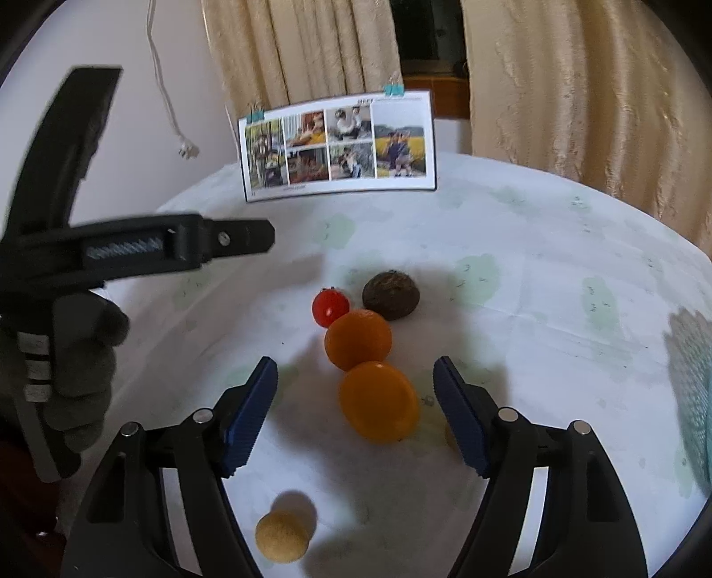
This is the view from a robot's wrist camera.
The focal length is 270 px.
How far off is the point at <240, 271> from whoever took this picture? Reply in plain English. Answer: The camera is separated from the point at <240, 271> by 26.2 centimeters.
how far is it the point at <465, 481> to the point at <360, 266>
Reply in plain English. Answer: The point at <465, 481> and the point at <360, 266> are 18.7 centimeters apart.
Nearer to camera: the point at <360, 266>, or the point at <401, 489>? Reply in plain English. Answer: When the point at <360, 266> and the point at <401, 489> are compared by distance to the camera, the closer is the point at <401, 489>.
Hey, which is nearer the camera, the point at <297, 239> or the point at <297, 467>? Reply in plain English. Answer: Of the point at <297, 239> and the point at <297, 467>, the shallower in depth is the point at <297, 467>.
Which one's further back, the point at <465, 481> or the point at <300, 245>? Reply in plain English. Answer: Between the point at <465, 481> and the point at <300, 245>, the object deeper in the scene is the point at <300, 245>.
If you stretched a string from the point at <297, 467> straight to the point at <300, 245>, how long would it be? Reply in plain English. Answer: The estimated distance from the point at <300, 245> to the point at <297, 467> is 21.5 centimeters.
